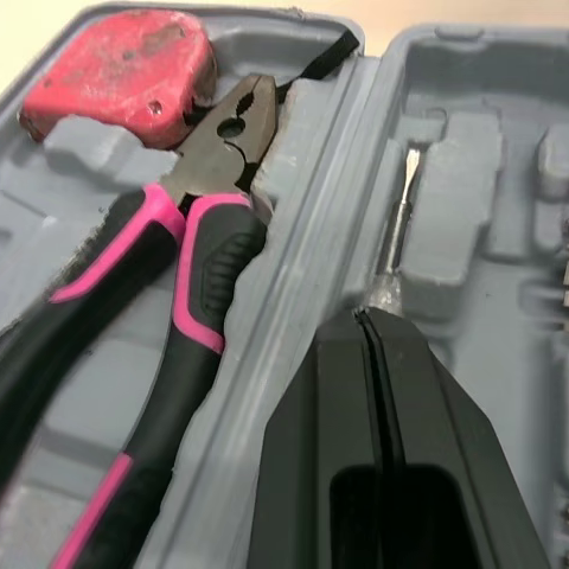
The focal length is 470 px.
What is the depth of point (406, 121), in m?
0.15
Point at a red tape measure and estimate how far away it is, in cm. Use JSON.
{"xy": [113, 64], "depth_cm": 16.5}
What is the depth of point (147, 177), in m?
0.14
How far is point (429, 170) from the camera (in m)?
0.13
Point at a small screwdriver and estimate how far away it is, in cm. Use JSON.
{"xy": [394, 237], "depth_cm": 12.4}
